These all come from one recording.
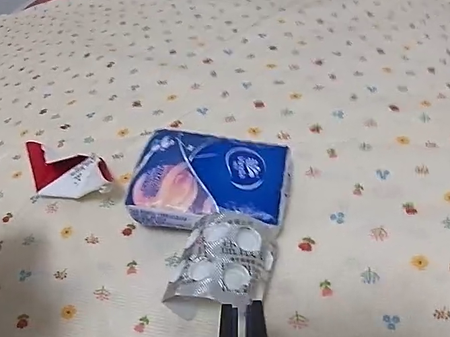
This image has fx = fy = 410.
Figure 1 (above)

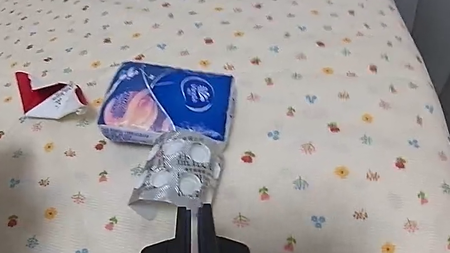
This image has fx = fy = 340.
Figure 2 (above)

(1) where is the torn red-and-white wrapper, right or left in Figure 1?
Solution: Left
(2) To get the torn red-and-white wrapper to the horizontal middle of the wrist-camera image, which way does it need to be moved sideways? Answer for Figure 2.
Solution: Right
